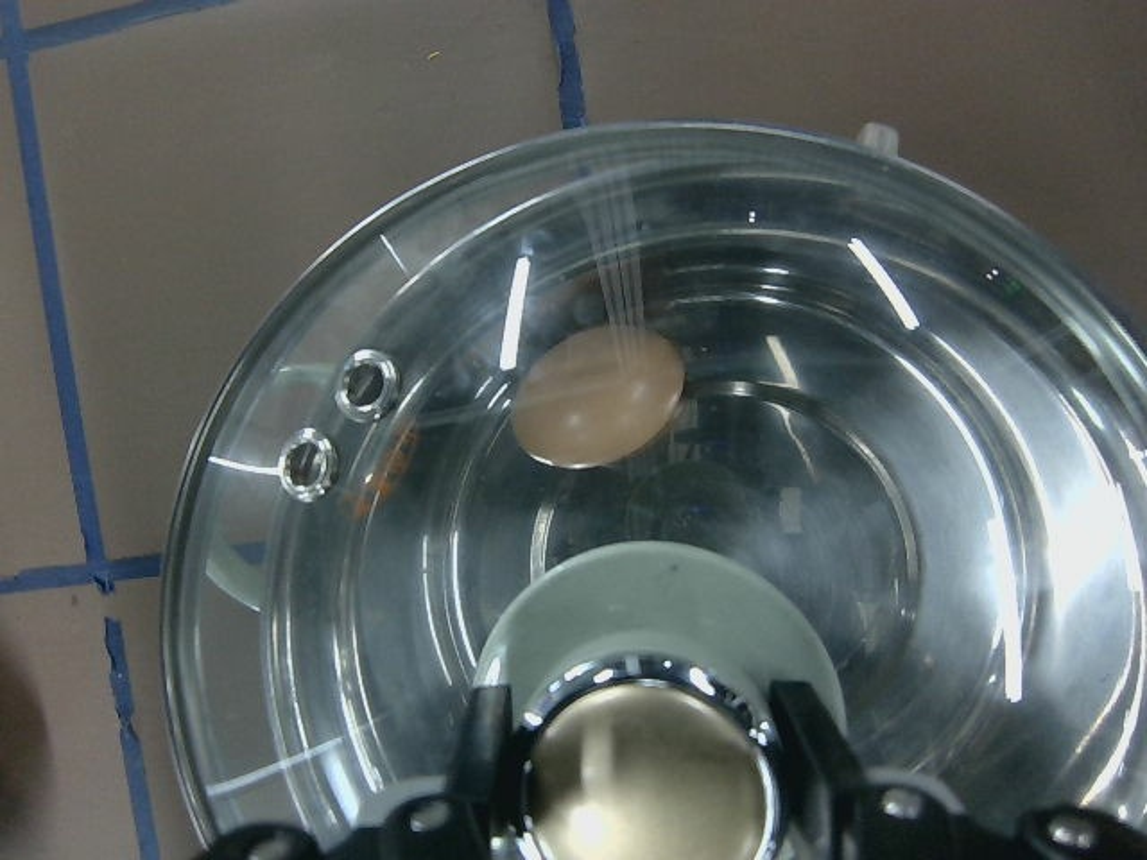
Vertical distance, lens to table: 33.4 cm
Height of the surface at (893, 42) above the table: 0.0 cm
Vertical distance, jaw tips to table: 17.8 cm
